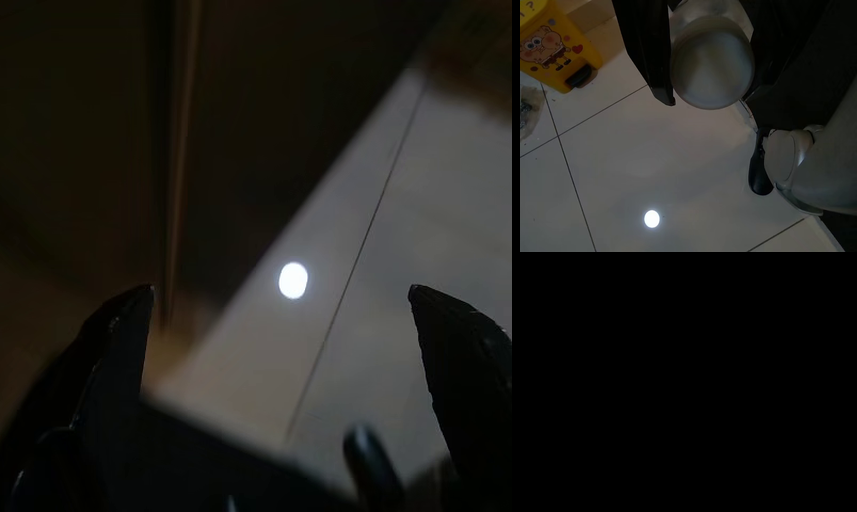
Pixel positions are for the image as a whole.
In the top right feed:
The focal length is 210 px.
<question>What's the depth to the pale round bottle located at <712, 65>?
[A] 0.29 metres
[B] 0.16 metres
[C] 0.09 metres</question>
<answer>C</answer>
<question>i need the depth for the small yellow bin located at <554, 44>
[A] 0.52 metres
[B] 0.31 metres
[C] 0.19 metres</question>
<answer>A</answer>
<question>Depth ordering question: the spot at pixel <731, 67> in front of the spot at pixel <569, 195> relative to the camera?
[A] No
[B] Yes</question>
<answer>B</answer>
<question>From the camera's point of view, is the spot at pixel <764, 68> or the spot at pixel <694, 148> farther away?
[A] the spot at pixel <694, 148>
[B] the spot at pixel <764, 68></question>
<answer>A</answer>
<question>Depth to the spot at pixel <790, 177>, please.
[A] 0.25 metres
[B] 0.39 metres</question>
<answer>A</answer>
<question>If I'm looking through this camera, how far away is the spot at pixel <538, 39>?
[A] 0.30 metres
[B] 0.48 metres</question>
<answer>B</answer>
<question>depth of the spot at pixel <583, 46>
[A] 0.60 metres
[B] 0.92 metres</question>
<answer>A</answer>
